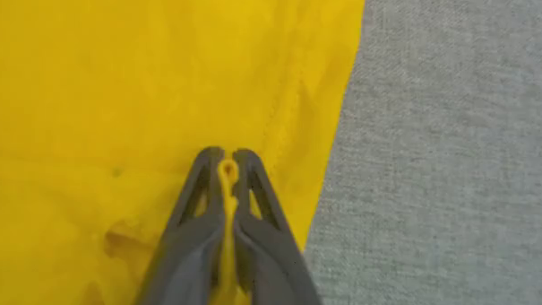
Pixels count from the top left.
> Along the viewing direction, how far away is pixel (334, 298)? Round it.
0.11 meters
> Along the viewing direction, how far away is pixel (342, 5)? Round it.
0.12 meters
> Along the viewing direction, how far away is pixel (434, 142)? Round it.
0.12 meters
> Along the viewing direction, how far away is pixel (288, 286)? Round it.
0.07 meters
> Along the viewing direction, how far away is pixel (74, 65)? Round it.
0.11 meters
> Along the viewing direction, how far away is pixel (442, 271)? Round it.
0.12 meters
